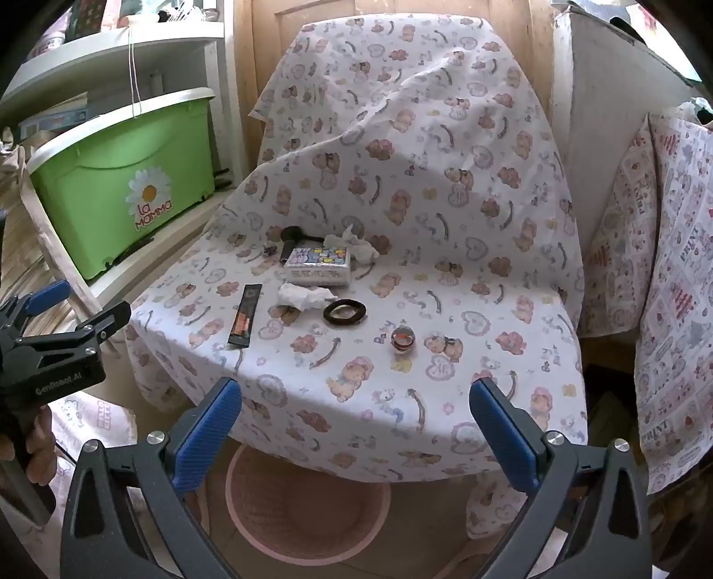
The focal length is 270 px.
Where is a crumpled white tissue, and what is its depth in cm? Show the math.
Pixel: (303, 298)
Edges: (277, 294), (330, 302)
Span in the image = sqrt((330 - 277)**2 + (302 - 294)**2) = 54 px
True span ~ 5.7 cm
Depth = focal length * true span / span in the image = 270 * 5.7 / 54 = 28.5 cm
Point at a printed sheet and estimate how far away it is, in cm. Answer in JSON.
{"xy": [401, 200], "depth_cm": 32.1}
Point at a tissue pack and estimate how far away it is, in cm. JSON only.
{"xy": [317, 265], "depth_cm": 30.1}
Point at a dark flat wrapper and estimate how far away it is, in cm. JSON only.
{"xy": [244, 321], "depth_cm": 27.2}
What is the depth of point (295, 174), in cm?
34.3
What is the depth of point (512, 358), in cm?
22.7
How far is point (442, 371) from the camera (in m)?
0.225
